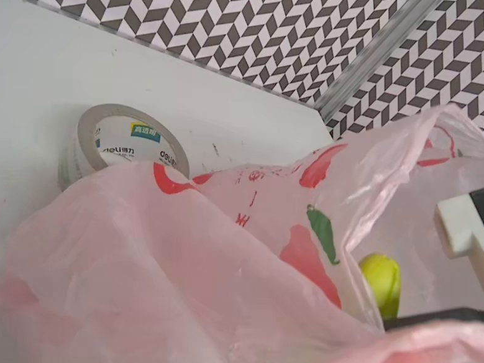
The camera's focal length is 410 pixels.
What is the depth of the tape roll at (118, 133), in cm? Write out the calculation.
Actual size: about 10.1 cm
Opposite edges: (67, 148), (175, 137)
Size in the image = sqrt((175 - 67)^2 + (148 - 137)^2) = 109 px
Depth = focal length * actual size / size in the image = 410 * 10.1 / 109 = 38.0 cm
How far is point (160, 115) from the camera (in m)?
0.489
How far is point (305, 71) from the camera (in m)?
0.761
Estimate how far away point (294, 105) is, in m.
0.749
